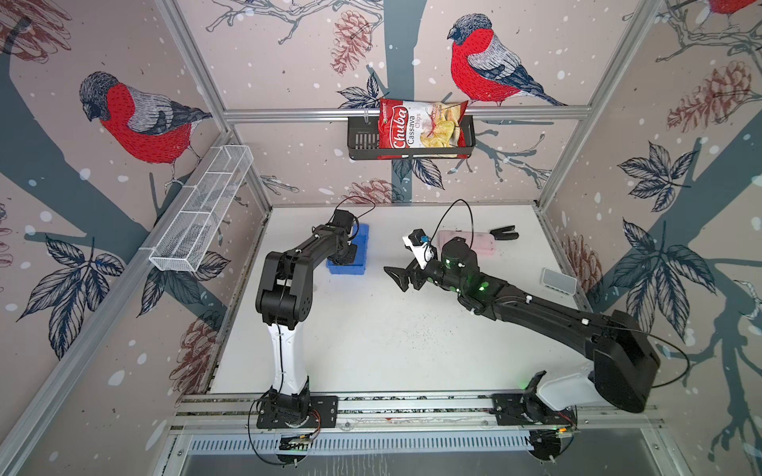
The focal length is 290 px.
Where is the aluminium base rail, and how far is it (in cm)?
(191, 412), 76.2 cm
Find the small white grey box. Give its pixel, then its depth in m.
(555, 280), 0.982 m
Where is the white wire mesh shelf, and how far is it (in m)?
(204, 201), 0.814 m
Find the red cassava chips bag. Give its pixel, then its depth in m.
(405, 123), 0.886 m
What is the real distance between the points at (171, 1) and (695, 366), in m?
1.510
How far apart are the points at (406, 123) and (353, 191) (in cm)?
43.4
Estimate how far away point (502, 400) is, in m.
0.758
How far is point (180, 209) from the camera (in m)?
0.723
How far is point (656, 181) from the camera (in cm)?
72.1
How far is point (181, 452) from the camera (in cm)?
69.7
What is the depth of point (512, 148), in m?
1.076
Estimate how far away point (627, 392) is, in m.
0.421
